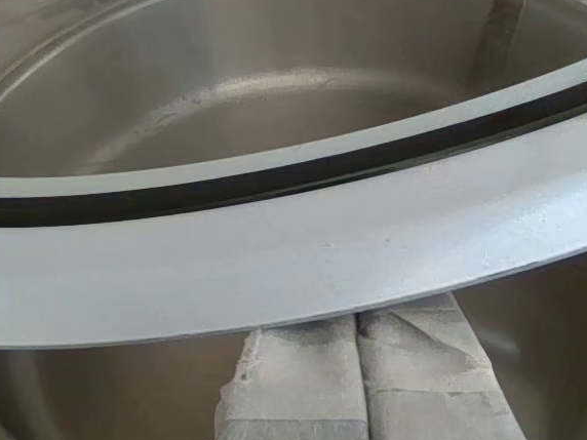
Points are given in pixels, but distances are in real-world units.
Could you work out the distance between the point at x=117, y=375 and the point at x=189, y=393? Write numbers in words.
Three centimetres.

How far is it from the point at x=128, y=414 over to the point at x=549, y=375? Write numbers in words.
Nineteen centimetres.

Say how far the point at x=502, y=302 is from the point at x=578, y=329. Write numbers in words.
Four centimetres.

The point at x=117, y=375 — depth? Write numbers in words.
Thirty-one centimetres.

How far back from the lens is the point at x=189, y=393? Write numbers in words.
Thirty centimetres.

